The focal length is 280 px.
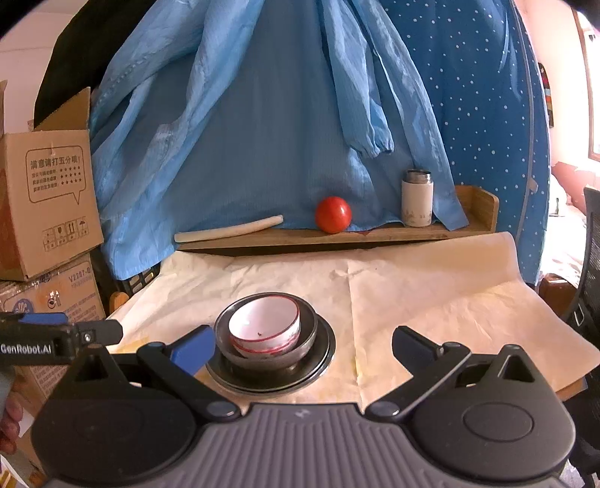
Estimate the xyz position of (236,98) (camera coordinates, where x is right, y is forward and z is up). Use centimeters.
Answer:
(-14.2, 48.0, 32.4)

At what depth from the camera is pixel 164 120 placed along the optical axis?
0.367 metres

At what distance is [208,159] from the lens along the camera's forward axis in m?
0.521

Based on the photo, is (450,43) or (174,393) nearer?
(174,393)

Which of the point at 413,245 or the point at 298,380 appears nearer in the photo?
the point at 298,380

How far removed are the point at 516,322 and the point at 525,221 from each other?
0.307 meters

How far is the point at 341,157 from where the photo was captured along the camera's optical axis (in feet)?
1.610

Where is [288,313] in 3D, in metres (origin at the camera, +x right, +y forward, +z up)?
(-0.021, 0.321, -0.066)

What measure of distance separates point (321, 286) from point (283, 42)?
1.583 feet

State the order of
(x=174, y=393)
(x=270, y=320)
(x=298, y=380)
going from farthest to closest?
(x=270, y=320)
(x=298, y=380)
(x=174, y=393)

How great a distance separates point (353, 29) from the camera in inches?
13.60

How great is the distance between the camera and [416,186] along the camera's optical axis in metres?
0.481

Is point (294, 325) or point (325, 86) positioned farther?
point (325, 86)

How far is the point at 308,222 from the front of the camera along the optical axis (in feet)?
1.863

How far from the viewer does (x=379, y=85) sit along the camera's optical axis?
1.408ft

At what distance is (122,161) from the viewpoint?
37.8 cm

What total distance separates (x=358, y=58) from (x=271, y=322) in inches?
16.74

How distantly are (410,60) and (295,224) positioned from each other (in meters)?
0.416

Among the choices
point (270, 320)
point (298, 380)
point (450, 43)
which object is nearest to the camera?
point (298, 380)

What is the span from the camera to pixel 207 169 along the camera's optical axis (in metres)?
0.529

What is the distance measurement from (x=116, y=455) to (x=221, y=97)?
58.3 centimetres

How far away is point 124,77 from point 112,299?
0.388 m

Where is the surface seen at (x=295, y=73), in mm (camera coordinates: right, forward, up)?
(-19, 447, 360)
